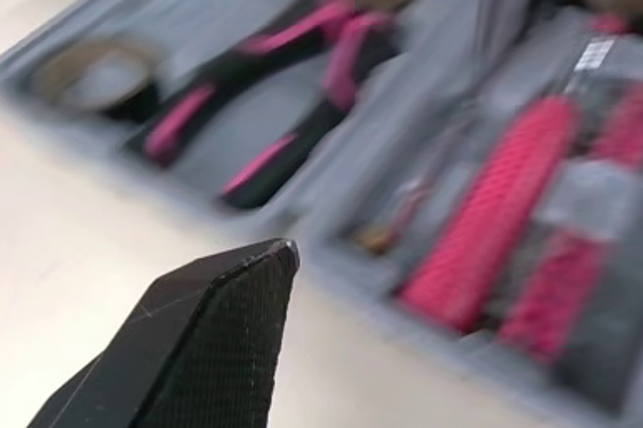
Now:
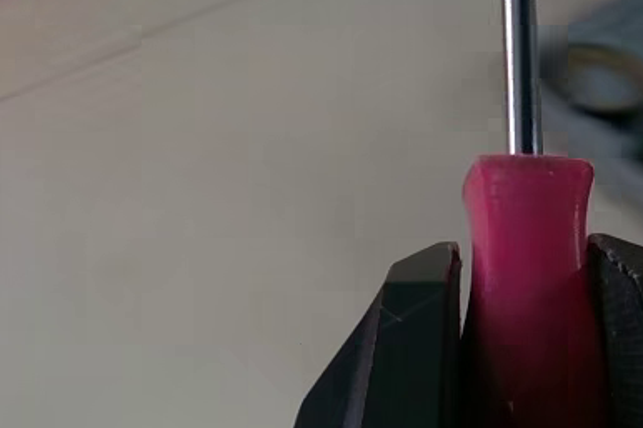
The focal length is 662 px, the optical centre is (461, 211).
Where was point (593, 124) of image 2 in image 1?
[87, 126]
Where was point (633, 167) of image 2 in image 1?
[130, 160]
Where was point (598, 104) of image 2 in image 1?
[104, 101]
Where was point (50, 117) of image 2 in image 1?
out of view
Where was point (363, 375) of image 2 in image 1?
on the gripper
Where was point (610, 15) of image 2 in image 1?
[115, 1]
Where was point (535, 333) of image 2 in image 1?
out of view
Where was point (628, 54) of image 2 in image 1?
[137, 38]
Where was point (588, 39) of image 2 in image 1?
[89, 32]
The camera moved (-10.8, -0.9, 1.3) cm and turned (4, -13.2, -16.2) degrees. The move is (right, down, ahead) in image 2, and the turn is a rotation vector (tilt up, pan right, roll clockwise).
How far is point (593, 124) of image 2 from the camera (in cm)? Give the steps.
Same point in image 1: (87, 126)
Lens distortion: small
Corrected for the turn = (87, 126) rotated by (-4, 13.2, 16.2) degrees = (296, 107)
Parallax in x = 296 - 593 = -297 px
Pixels from centre = 296 - 461 = -165 px
Depth = (focal length * move right - pixels from centre * move ahead) / parallax = (662 * (-10.8) - (-165) * 1.3) / (-297) = (-7149.6 - (-214.5)) / (-297) = -6935.1 / (-297) = 23.4 cm
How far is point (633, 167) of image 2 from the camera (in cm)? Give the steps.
Same point in image 1: (130, 160)
Lens distortion: small
Corrected for the turn = (130, 160) rotated by (-4, 13.2, 16.2) degrees = (322, 146)
Parallax in x = 322 - 633 = -311 px
Pixels from centre = 322 - 461 = -139 px
Depth = (focal length * move right - pixels from centre * move ahead) / parallax = (662 * (-10.8) - (-139) * 1.3) / (-311) = (-7149.6 - (-180.7)) / (-311) = -6968.9 / (-311) = 22.4 cm
